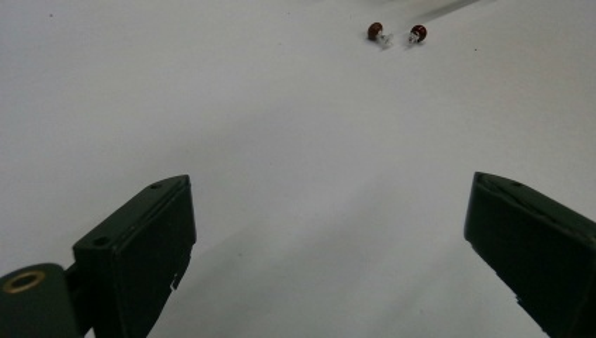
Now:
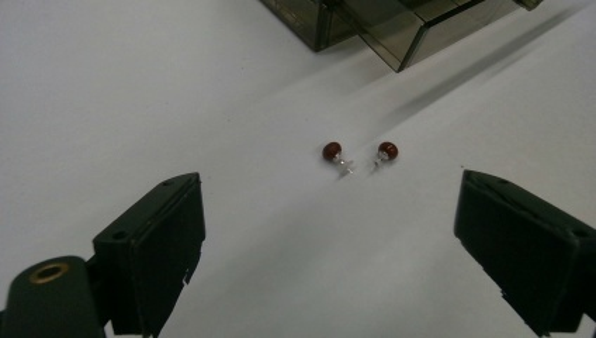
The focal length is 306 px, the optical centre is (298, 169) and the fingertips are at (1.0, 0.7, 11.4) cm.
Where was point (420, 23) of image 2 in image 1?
out of view
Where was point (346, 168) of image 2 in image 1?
[387, 42]
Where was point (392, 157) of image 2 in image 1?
[422, 37]
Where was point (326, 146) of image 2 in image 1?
[370, 26]
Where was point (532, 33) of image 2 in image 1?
out of view
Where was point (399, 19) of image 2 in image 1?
out of view
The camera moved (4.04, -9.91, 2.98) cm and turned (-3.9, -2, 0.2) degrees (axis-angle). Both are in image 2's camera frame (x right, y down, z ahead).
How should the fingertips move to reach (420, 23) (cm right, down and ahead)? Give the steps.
In image 1: out of view, so can't triangulate
Depth by eye ≈ 14.2 cm
Right of the camera = (x - centre x) · depth / focal length = (420 - 298) · 14.2 / 306 = 5.7 cm
Down from the camera = (y - centre y) · depth / focal length = (23 - 169) · 14.2 / 306 = -6.8 cm
From the fingertips = (right, down, depth) - fingertips = (5.7, -6.8, 14.2) - (1.0, 0.7, 11.4) = (4.7, -7.5, 2.8) cm
Would the fingertips close on that exact spot? no
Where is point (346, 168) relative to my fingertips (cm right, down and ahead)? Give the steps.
In image 1: (387, 42)
Lens distortion: small
With the camera's turn undone = (387, 42) rotated by (3.9, 2, -0.2) degrees = (401, 15)
Parallax in y = 15 - 168 = -153 px
Pixels from centre = 15 - 169 = -154 px
Depth = (focal length · move down - pixels from centre · move ahead) / parallax = (306 · (-9.91) - (-154) · 2.98) / (-153) = (-3032.46 - (-458.92)) / (-153) = -2573.54 / (-153) = 16.8 cm
Right of the camera = (x - centre x) · depth / focal length = (346 - 298) · 16.8 / 306 = 2.6 cm
Down from the camera = (y - centre y) · depth / focal length = (168 - 169) · 16.8 / 306 = -0.1 cm
From the fingertips = (right, down, depth) - fingertips = (2.6, -0.1, 16.8) - (1.0, 0.7, 11.4) = (1.6, -0.8, 5.4) cm
Would the fingertips close on that exact spot? no
